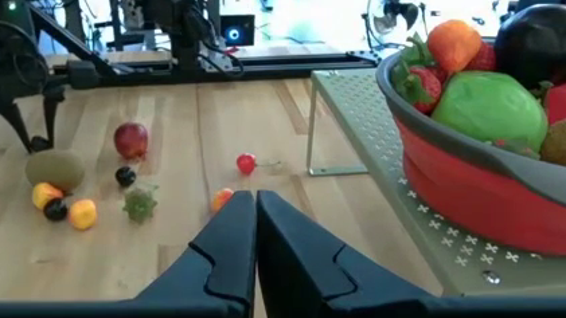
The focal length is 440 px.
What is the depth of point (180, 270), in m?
0.067
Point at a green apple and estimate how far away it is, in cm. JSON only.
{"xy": [488, 108], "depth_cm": 25.5}
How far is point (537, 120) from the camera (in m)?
0.255
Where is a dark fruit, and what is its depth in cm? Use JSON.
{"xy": [545, 46], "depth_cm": 27.0}
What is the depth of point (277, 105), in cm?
72.9
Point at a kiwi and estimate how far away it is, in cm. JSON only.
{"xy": [53, 168], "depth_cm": 51.0}
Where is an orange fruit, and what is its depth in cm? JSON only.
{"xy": [82, 209], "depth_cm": 46.8}
